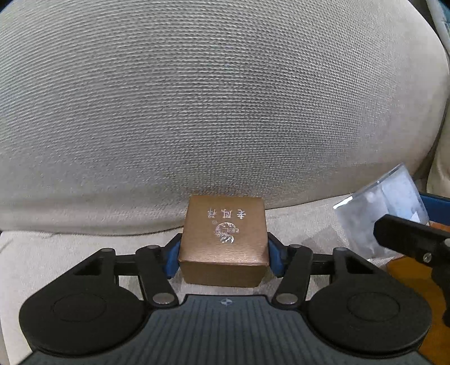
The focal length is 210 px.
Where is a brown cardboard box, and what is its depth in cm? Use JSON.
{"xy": [224, 250], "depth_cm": 11.7}
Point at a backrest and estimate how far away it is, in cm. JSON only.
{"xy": [133, 107], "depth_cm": 10.5}
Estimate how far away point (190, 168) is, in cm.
14.3
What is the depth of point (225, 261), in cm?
11.2
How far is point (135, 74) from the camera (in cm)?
9.3
